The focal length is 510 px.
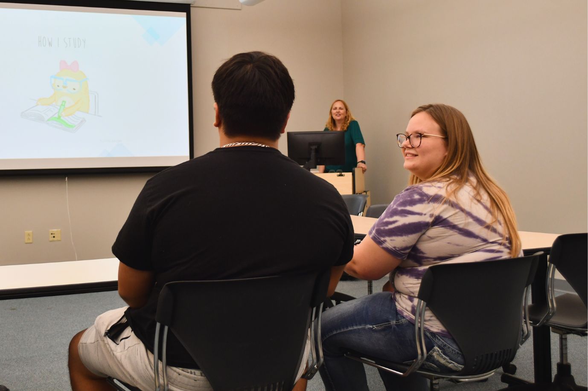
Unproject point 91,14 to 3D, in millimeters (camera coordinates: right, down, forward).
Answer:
(-1951, -1753, 4969)

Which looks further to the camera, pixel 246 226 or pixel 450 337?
pixel 450 337

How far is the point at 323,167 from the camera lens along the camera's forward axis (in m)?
4.91

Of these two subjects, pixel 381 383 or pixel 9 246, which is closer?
pixel 381 383

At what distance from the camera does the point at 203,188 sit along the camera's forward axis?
107 cm

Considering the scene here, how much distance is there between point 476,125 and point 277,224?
3.57 meters

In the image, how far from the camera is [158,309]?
3.48ft

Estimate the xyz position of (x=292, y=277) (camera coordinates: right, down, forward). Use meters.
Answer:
(0.00, 0.17, 1.10)

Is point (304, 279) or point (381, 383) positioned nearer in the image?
point (304, 279)

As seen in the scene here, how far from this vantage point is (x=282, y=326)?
1149mm

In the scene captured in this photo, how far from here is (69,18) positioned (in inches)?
193

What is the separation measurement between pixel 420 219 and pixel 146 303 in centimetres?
74

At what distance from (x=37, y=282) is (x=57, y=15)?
415 centimetres

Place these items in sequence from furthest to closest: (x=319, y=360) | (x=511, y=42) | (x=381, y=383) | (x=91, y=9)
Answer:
(x=91, y=9) → (x=511, y=42) → (x=381, y=383) → (x=319, y=360)

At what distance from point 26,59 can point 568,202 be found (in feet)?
15.5

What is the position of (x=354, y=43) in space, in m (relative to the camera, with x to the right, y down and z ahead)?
(0.71, -1.78, 6.02)

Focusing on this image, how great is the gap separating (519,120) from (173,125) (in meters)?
3.28

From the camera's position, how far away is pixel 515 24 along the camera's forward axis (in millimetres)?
3850

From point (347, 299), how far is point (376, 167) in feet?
10.9

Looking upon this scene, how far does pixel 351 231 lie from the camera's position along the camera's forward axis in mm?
1258

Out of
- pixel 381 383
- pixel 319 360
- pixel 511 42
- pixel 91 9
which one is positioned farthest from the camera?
pixel 91 9

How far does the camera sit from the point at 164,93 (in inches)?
207

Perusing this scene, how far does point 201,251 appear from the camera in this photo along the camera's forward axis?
1067 millimetres
